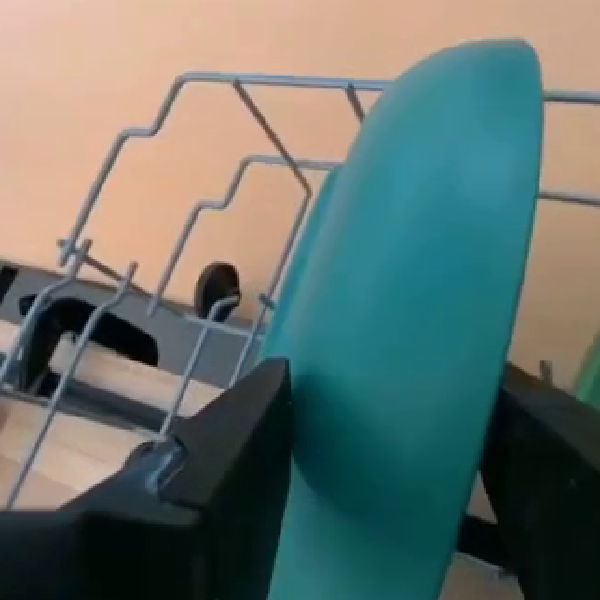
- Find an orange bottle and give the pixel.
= no orange bottle in this image
